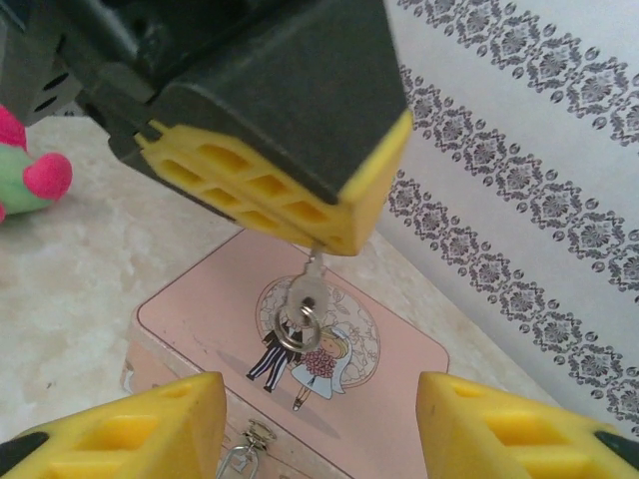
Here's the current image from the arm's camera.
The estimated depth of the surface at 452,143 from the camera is 59 cm.
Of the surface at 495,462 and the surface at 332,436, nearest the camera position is the surface at 495,462.
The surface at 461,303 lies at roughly 62 cm from the camera.
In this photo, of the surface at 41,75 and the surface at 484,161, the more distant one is the surface at 484,161.
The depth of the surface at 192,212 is 51 cm.
